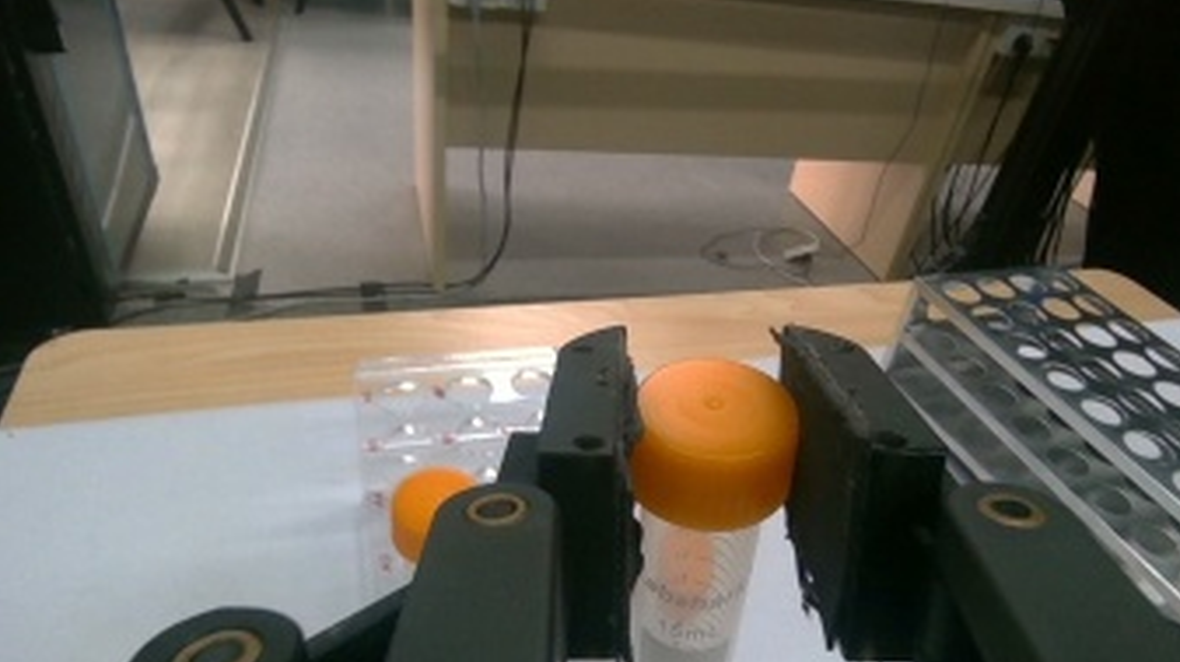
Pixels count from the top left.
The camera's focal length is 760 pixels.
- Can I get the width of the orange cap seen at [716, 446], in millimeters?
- around 19 mm
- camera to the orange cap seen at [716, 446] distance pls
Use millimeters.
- around 94 mm
